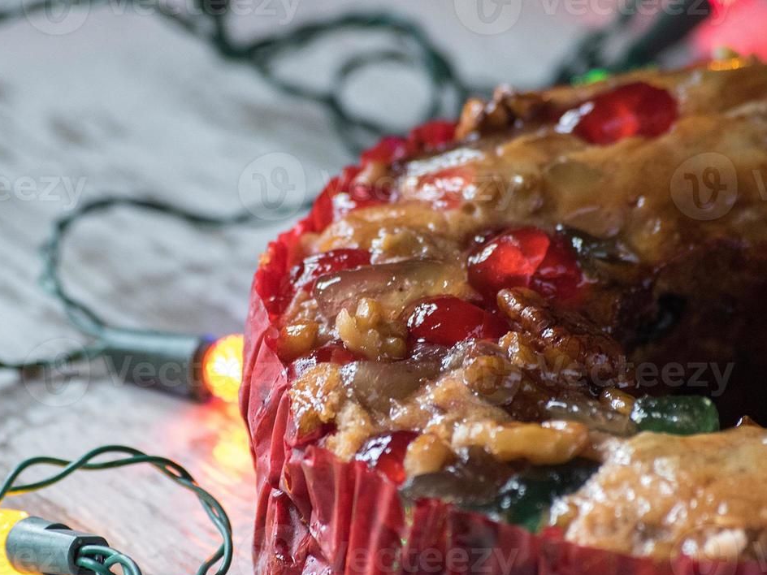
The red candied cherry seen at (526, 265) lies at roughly 12 in from the camera.
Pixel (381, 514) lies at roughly 10 in from the camera.
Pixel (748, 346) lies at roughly 13 in from the camera.
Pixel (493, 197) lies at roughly 12 in from the camera.
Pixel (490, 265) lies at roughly 12 in from the camera.
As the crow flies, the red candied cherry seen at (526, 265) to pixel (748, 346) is 2 in.
